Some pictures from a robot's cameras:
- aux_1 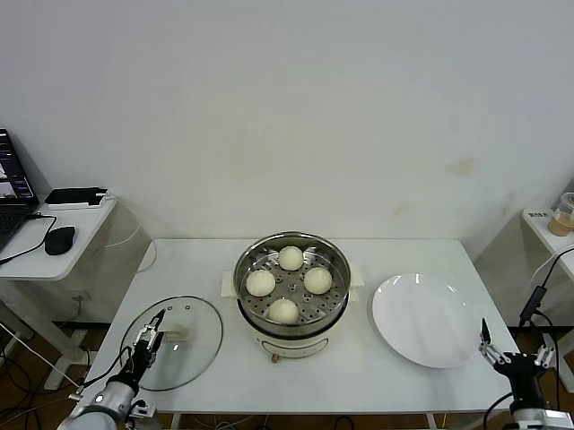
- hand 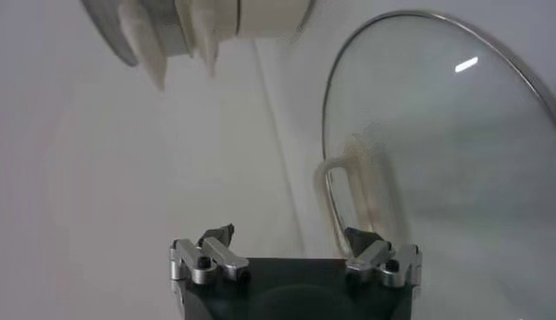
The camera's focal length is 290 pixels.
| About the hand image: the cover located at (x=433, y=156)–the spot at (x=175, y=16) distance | 25 cm |
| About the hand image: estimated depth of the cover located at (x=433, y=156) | 21 cm |
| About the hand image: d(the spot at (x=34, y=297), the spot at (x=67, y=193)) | 21 cm |
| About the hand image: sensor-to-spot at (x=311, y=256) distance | 62 cm |
